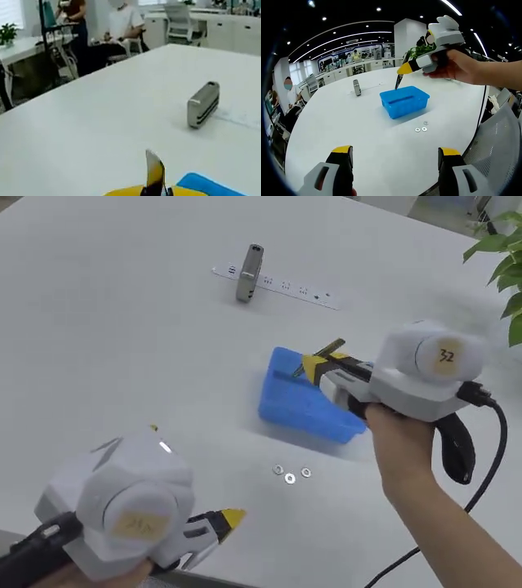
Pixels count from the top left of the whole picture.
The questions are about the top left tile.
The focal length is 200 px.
1. Say the depth of the power adapter at (202, 106). Use m.
0.393 m
2. If you measured straight from the power adapter at (202, 106) to pixel (18, 191) with a ruler, what would you get, in m?
0.402 m
3. Can you see whether pixel (20, 43) or pixel (160, 147) is farther from the camera?
pixel (20, 43)
4. Is the gap between the camera and pixel (227, 74) smaller than 0.5 m? True or false?
false
5. What distance separates pixel (105, 42) from the camera, in m?
2.169 m
6. Now find how far pixel (105, 42) is from pixel (227, 74). Use m.
1.732 m
7. Pixel (160, 21) and pixel (20, 43): distance, in m?
2.047 m
8. At what distance from the camera does pixel (160, 21) appear, in m?
2.770 m
